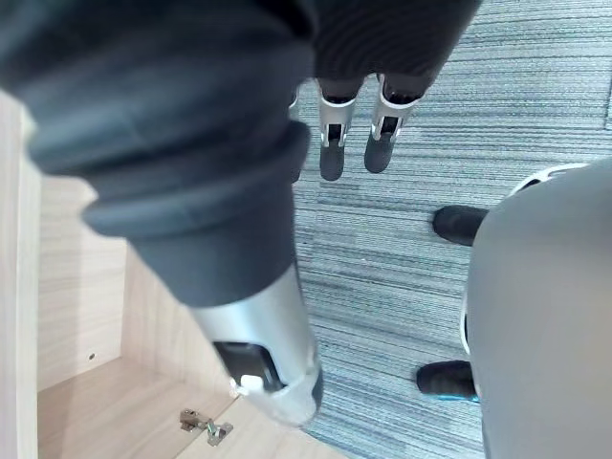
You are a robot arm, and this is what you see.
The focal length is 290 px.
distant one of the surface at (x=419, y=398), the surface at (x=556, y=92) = surface at (x=419, y=398)
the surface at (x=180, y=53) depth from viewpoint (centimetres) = 3
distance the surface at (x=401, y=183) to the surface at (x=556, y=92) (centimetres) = 28
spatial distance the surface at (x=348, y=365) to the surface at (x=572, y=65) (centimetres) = 68
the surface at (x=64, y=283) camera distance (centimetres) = 62
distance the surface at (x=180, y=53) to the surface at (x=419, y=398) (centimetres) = 69
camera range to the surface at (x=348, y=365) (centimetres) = 63
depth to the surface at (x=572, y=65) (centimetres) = 47
